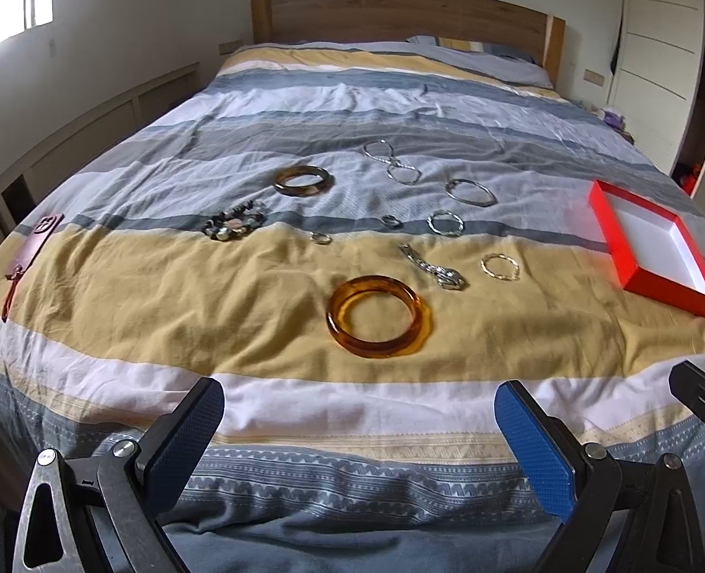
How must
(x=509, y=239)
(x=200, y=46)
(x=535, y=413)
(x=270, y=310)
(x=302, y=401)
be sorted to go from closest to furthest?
(x=535, y=413)
(x=302, y=401)
(x=270, y=310)
(x=509, y=239)
(x=200, y=46)

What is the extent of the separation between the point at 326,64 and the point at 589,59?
1.731 m

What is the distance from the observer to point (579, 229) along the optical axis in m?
0.351

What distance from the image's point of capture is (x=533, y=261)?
0.983 feet

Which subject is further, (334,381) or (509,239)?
(509,239)

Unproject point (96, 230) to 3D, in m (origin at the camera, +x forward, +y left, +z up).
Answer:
(0.336, 0.357, 0.078)

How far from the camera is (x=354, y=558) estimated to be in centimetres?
13.2

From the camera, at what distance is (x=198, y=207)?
36.8 cm

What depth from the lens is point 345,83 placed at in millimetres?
926

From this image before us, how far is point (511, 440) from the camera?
9.0 cm

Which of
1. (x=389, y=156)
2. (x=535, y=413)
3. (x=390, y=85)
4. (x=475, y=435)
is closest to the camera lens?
(x=535, y=413)

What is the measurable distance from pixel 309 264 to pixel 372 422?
157mm

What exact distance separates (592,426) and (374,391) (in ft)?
0.577

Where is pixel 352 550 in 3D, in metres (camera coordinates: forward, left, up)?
(0.135, 0.001, -0.149)

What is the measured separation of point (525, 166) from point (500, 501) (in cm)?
52.1

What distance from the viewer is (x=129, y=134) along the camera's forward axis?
1221 millimetres

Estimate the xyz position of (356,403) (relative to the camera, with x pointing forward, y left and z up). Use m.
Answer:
(0.198, -0.002, -0.076)

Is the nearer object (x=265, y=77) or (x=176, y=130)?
(x=176, y=130)

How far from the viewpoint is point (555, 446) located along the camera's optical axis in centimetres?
6.5

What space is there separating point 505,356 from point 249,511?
0.204 m

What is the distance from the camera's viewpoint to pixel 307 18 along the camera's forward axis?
4.463ft

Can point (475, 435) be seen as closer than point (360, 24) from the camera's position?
Yes

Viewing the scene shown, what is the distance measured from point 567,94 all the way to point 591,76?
0.259m
